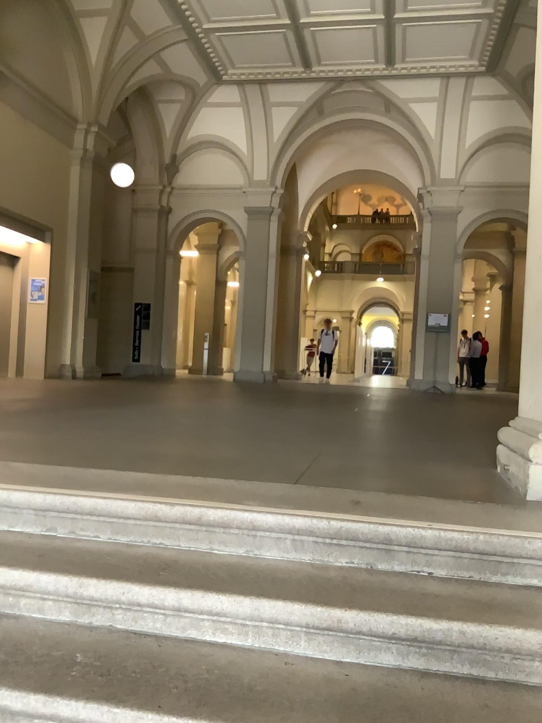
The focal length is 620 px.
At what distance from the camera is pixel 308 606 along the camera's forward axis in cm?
161

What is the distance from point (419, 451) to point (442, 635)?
5.89 feet

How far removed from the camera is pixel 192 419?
431cm

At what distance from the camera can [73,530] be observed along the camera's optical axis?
80.5 inches

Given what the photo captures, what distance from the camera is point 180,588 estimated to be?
1.68m

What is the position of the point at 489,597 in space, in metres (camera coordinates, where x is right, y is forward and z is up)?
(0.58, 1.65, -0.62)

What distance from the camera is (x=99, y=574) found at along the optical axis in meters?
1.73

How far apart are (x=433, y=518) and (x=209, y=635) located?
2.50 ft

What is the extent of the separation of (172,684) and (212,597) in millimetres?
246

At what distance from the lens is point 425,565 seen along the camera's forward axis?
184 centimetres

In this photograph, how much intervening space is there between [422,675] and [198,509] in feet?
2.64

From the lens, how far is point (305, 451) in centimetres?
317

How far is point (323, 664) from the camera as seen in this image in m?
1.58

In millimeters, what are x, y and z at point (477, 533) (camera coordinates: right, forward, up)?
(615, 1859, -512)

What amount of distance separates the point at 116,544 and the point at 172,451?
1.05 m

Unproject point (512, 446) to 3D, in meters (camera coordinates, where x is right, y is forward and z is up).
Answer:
(1.06, 2.75, -0.37)

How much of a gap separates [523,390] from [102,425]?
2426 millimetres

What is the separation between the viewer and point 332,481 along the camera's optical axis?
2466mm
